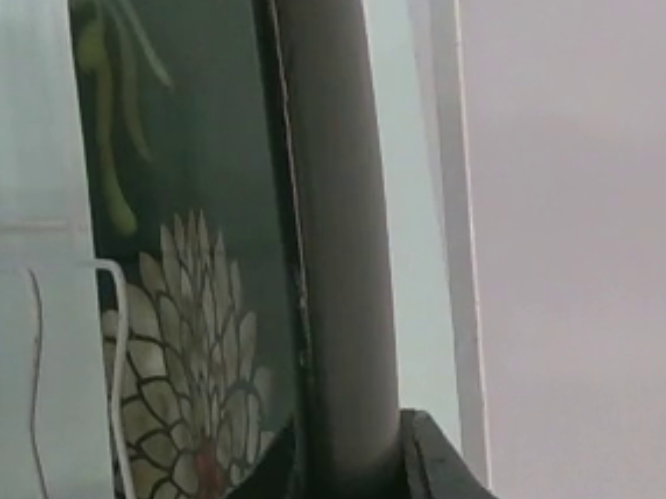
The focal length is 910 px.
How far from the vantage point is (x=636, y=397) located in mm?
415

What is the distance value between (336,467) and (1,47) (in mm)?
247

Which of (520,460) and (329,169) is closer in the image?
(329,169)

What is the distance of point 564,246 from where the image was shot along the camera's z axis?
17.00 inches

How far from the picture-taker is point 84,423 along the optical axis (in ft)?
1.040

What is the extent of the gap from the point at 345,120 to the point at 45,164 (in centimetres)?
22.9

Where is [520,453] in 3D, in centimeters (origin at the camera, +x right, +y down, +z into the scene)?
(9.6, 10.5, 46.2)

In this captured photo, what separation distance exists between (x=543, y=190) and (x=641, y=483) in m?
0.147

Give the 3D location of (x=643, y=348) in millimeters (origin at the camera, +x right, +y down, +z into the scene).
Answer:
(142, 45, 411)

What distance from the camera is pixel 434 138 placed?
1.549ft

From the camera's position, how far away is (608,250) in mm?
418

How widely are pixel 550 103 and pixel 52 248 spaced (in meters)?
0.239

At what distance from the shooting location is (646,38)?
398mm

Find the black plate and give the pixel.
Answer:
(180, 204)

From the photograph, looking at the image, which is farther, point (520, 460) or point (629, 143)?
point (520, 460)

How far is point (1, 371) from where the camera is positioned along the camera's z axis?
0.296m

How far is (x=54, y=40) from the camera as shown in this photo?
0.320 meters
